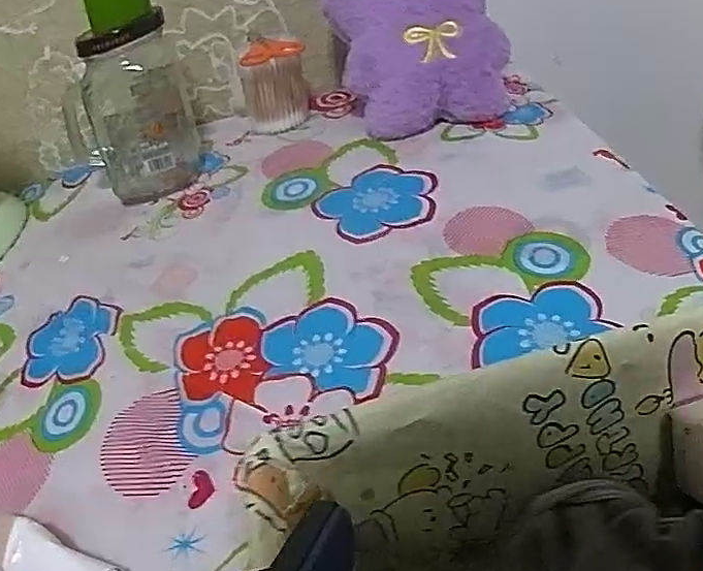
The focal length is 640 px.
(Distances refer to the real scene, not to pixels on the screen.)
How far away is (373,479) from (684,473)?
0.088 m

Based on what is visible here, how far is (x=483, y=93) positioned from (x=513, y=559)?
0.407 metres

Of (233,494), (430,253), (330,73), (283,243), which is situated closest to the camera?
(233,494)

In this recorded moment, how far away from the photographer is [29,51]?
1.731ft

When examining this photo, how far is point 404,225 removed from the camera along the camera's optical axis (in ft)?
1.277

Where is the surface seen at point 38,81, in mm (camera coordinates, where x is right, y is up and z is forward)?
(-316, 198, 546)

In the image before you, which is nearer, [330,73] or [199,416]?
[199,416]

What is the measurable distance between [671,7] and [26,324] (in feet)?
2.273

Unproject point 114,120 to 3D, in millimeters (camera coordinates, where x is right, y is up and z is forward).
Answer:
(-185, 123, 447)

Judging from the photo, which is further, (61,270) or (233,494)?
(61,270)

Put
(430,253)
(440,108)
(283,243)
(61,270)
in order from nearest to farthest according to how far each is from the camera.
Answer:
(430,253) → (283,243) → (61,270) → (440,108)

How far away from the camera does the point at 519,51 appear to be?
24.36 inches

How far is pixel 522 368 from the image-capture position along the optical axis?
0.494 ft

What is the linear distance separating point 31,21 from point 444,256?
1.519ft

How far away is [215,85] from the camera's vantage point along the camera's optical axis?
1.934 ft

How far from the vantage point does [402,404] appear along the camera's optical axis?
148 millimetres

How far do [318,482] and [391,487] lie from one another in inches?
0.81

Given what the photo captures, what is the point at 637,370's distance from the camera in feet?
0.506

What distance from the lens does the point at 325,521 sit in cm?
10.6

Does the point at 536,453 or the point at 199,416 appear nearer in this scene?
the point at 536,453

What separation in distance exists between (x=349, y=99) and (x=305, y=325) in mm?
312

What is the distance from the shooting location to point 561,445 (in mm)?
161

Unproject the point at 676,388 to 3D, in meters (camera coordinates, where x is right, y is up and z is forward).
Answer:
(0.091, -0.029, 0.160)
